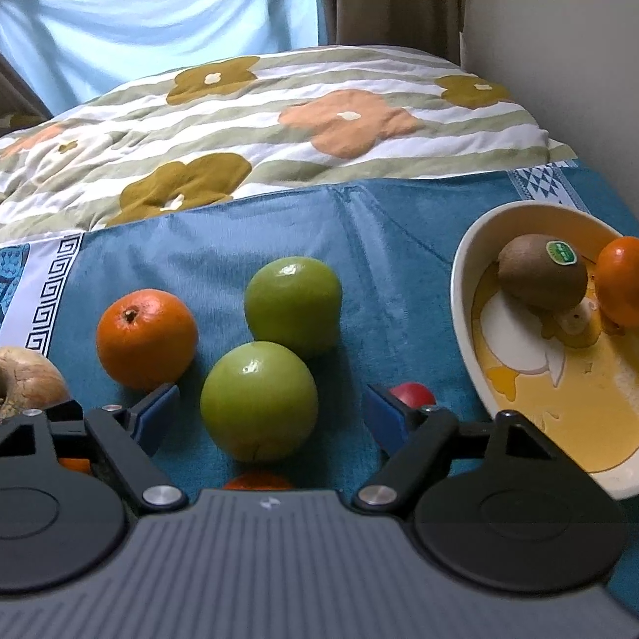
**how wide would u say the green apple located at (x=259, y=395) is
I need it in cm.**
4.9 centimeters

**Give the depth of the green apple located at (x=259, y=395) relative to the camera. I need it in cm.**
13.6 centimeters

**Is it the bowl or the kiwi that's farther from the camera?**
the bowl

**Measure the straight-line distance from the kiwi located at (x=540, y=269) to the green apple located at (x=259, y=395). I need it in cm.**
16.8 centimeters

